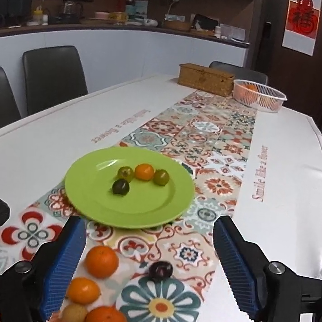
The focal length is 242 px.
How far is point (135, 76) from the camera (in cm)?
204.8
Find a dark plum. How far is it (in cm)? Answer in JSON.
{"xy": [159, 270], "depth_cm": 25.8}
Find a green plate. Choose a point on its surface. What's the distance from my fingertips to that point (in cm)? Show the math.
Where the fingertips would meet: pixel (152, 220), depth ≈ 12.9 cm
Green plate: pixel (146, 208), depth ≈ 37.1 cm
Ahead = object depth - fingertip depth = 37.1 - 12.9 = 24.2 cm
Right of the fingertips ≈ -0.7 cm
Down from the fingertips ≈ 4.9 cm
Distance = √(ahead² + right² + down²) = √(24.2² + (-0.7)² + 4.9²) = 24.7 cm
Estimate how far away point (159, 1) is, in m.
2.08
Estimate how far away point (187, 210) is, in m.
0.39
